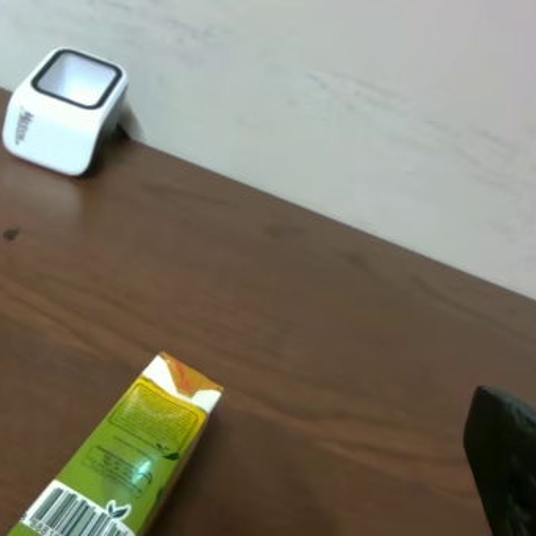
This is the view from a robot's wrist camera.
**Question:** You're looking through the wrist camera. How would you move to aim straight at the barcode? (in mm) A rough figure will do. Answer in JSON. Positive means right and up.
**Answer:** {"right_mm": -51, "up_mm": -89}

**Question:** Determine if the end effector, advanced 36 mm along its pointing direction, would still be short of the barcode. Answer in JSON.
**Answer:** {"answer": true}

